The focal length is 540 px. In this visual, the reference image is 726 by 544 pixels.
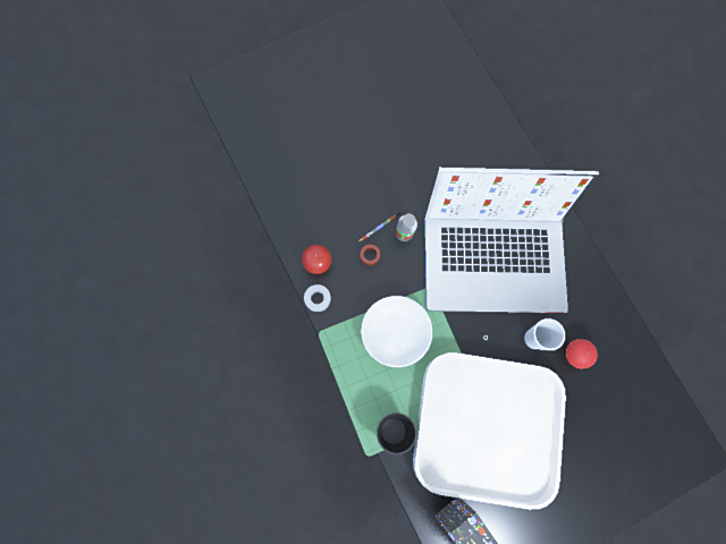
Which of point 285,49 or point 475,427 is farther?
point 285,49

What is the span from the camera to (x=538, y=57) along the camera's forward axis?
2.38 meters

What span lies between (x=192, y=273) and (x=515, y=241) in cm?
131.5

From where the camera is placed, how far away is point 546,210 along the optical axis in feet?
4.20

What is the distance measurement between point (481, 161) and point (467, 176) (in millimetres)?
253

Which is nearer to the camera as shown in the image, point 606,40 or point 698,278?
point 698,278

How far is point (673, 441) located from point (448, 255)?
0.67 metres

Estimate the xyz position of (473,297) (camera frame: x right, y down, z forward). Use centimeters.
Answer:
(26.4, 6.1, 128.4)

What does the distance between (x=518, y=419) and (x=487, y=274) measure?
343 millimetres

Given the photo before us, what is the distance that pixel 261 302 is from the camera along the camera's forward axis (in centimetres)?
209.9

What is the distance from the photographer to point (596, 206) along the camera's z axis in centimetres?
223.6

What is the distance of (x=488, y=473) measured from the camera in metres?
1.21

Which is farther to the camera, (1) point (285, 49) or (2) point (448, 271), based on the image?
(1) point (285, 49)

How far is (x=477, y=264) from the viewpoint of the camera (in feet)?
4.27

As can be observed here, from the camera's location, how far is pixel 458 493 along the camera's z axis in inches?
45.98

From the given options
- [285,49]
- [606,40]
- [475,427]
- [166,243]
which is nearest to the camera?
[475,427]

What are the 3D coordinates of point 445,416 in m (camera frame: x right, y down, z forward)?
(0.188, 0.330, 1.230)

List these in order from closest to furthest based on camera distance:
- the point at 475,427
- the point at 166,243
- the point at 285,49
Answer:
the point at 475,427 → the point at 285,49 → the point at 166,243

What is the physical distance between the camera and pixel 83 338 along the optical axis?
2.04 meters

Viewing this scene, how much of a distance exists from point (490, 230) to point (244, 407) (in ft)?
3.90

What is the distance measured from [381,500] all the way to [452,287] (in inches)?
41.17

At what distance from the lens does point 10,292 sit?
81.58 inches

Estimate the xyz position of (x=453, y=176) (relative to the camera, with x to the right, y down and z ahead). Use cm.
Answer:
(19.3, -20.5, 115.2)
